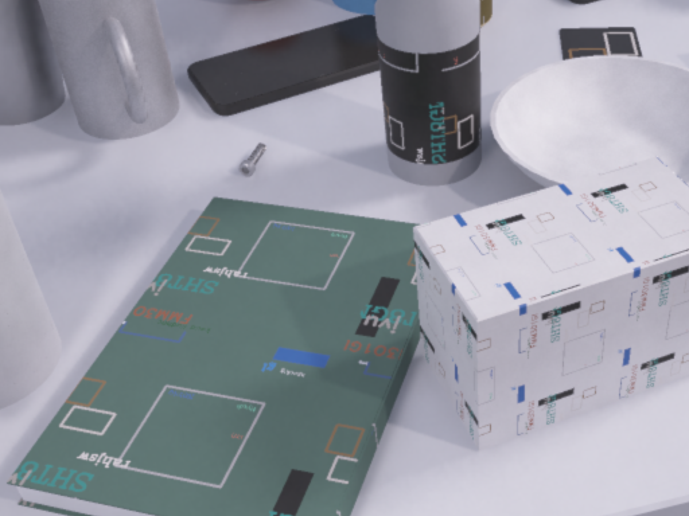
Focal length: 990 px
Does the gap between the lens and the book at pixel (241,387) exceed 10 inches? Yes.
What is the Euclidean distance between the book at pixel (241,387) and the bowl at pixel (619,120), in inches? Roughly 11.7 inches.
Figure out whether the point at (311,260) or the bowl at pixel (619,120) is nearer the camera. The point at (311,260).
